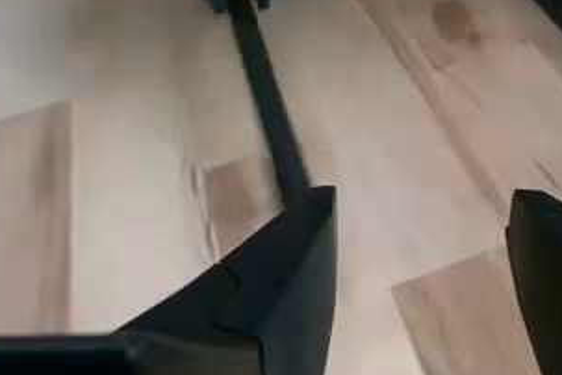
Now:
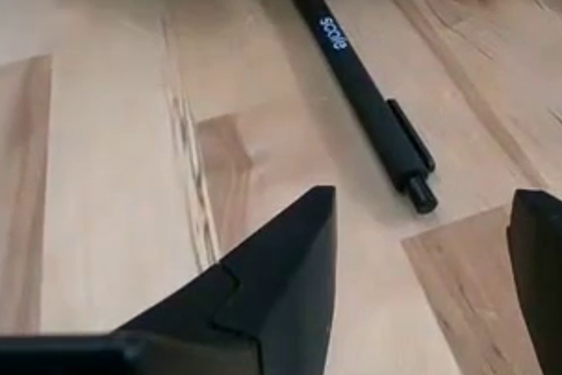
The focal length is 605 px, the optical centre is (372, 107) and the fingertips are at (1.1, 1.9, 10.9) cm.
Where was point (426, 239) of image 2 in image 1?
[413, 285]
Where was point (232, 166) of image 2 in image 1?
[238, 214]
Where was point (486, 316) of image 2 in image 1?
[465, 361]
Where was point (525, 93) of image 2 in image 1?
[509, 139]
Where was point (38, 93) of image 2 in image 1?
[60, 142]
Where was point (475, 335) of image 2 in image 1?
out of view
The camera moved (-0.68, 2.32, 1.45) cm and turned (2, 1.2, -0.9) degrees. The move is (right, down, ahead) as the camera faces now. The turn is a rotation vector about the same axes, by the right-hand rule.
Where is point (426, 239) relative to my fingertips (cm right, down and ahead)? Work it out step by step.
Match in image 1: (413, 285)
Lens distortion: small
With the camera's turn undone = (413, 285) rotated by (-2, -1.2, 0.9) degrees = (398, 309)
Disparity in y = 309 - 239 = 70 px
Pixels from centre = 309 - 107 = 202 px
Depth = (focal length × move down - pixels from centre × move ahead) / disparity = (605 × 2.32 - 202 × 1.45) / 70 = (1403.6 - 292.9) / 70 = 1110.7 / 70 = 15.9 cm
Right of the camera = (x - centre x) × depth / focal length = (426 - 372) × 15.9 / 605 = 1.4 cm
Down from the camera = (y - centre y) × depth / focal length = (239 - 107) × 15.9 / 605 = 3.5 cm
Offset = (right, down, depth) - fingertips = (1.4, 3.5, 15.9) - (1.1, 1.9, 10.9) = (0.3, 1.6, 5.0) cm
Would the fingertips close on that exact spot? no
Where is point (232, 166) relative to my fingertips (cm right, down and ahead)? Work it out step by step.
Match in image 1: (238, 214)
Lens distortion: small
With the camera's turn undone = (238, 214) rotated by (-2, -1.2, 0.9) degrees = (222, 234)
Disparity in y = 234 - 166 = 68 px
Pixels from centre = 234 - 107 = 127 px
Depth = (focal length × move down - pixels from centre × move ahead) / disparity = (605 × 2.32 - 127 × 1.45) / 68 = (1403.6 - 184.15) / 68 = 1219.45 / 68 = 17.9 cm
Right of the camera = (x - centre x) × depth / focal length = (232 - 372) × 17.9 / 605 = -4.1 cm
Down from the camera = (y - centre y) × depth / focal length = (166 - 107) × 17.9 / 605 = 1.7 cm
Offset = (right, down, depth) - fingertips = (-4.1, 1.7, 17.9) - (1.1, 1.9, 10.9) = (-5.2, -0.2, 7.0) cm
Would the fingertips close on that exact spot? no
